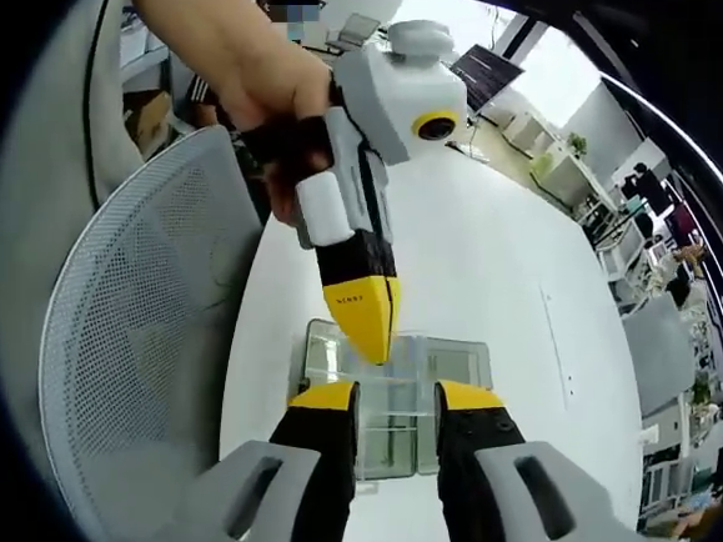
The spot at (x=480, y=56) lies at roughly 24.9 in from the camera.
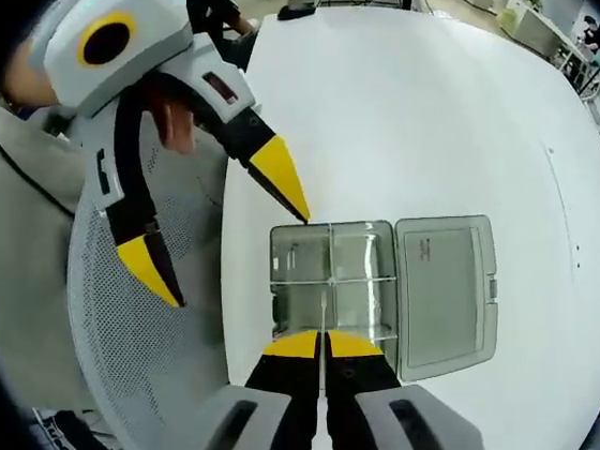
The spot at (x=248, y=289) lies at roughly 9.8 in from the camera.
